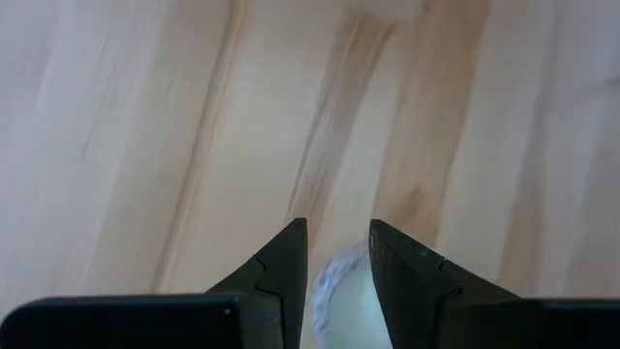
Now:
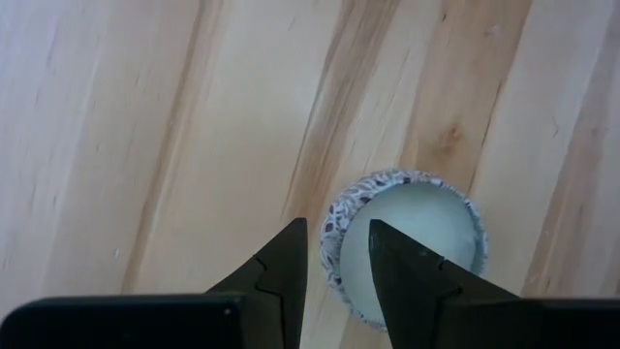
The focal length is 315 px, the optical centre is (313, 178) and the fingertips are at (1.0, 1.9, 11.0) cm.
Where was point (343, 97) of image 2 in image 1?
[325, 163]
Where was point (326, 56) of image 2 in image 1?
[311, 127]
